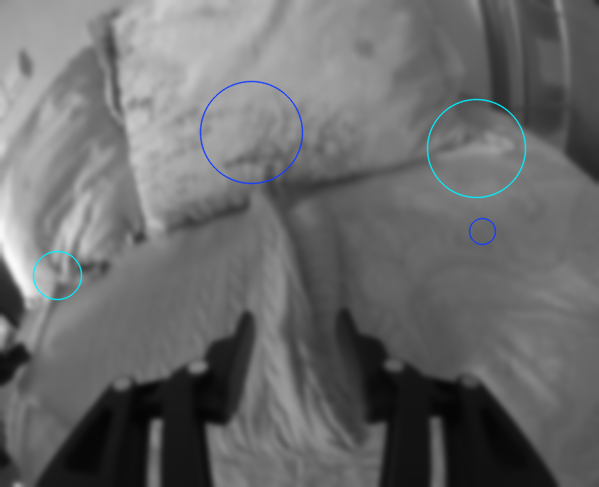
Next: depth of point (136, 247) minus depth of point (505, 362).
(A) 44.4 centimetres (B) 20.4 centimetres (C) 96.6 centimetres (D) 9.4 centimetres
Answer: B
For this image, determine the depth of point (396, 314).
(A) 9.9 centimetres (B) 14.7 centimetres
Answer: B
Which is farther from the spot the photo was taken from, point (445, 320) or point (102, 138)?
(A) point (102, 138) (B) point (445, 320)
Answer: A
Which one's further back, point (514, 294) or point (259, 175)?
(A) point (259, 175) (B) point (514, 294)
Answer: A
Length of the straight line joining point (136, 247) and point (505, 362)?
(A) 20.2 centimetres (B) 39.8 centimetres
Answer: B
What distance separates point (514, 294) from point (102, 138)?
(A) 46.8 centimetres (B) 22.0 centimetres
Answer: A
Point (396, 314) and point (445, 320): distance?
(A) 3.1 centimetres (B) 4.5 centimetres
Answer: A
